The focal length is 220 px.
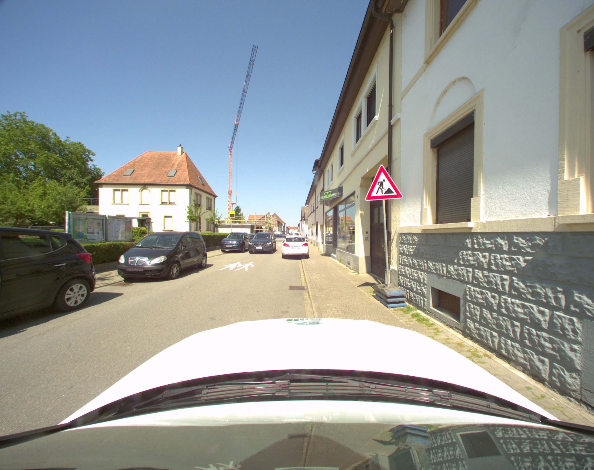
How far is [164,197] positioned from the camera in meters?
30.0

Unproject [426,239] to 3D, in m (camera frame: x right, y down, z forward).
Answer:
(2.29, 0.10, 4.06)

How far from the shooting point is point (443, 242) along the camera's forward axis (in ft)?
11.8

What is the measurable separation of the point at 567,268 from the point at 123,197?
3856 cm

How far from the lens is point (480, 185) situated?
2.95 meters

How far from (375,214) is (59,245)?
8.55 m

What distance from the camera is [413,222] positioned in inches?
181

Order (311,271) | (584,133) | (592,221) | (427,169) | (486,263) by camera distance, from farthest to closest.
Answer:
(311,271), (427,169), (486,263), (584,133), (592,221)

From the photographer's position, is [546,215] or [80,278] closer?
[546,215]

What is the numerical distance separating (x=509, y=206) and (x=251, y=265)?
9691 mm

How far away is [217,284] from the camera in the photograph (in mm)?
6662

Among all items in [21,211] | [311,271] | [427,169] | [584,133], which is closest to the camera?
[584,133]

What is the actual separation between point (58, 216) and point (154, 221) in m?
14.0

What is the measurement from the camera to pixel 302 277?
836cm

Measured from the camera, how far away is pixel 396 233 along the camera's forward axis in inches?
211

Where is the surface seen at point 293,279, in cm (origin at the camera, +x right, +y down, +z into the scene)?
(-28, 157, 778)

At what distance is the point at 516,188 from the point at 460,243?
101cm

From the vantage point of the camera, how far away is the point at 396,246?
17.5 ft

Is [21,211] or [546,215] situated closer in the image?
[546,215]

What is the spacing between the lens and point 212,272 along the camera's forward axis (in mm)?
8925

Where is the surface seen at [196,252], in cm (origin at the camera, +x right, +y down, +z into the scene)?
(-434, 77, 923)

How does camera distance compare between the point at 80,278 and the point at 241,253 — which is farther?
the point at 241,253

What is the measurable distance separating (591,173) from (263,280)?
6.94 meters
